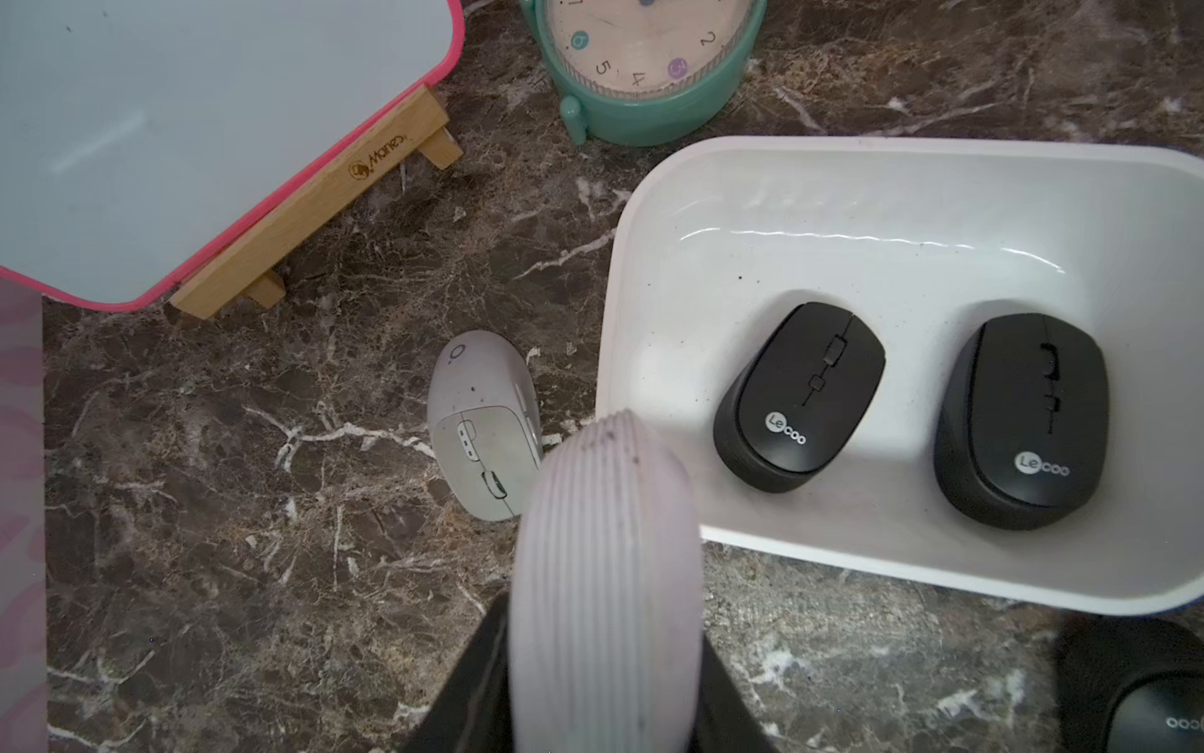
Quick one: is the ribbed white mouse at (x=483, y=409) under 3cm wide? No
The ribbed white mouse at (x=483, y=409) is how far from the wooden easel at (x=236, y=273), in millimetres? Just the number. 165
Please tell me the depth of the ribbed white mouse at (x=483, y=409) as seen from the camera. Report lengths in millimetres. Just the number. 229
